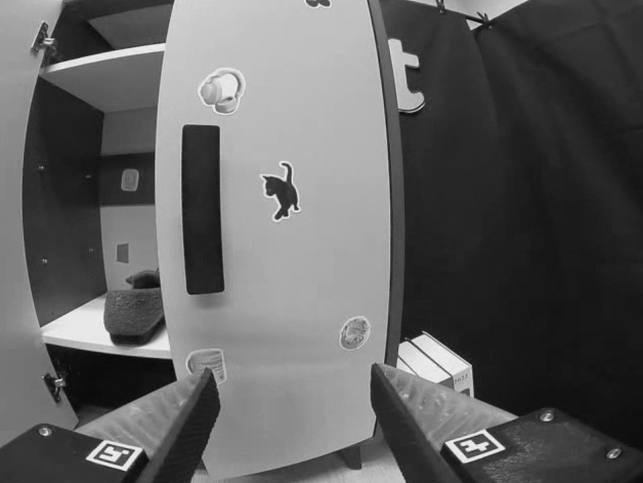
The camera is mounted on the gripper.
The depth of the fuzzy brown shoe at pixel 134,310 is 367mm.
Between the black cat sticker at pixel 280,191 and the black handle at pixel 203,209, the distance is 88mm.
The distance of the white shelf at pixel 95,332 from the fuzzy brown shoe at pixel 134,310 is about 109mm.
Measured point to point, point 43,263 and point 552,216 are 1303mm apart.
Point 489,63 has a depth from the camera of 925mm.
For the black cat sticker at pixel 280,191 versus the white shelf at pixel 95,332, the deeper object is the white shelf.
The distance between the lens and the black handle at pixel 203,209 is 265mm.
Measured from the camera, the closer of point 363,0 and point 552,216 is point 363,0.
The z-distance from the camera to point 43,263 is 378mm.
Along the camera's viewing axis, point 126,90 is 468mm out.
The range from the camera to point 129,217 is 604mm.
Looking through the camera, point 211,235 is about 271mm away.
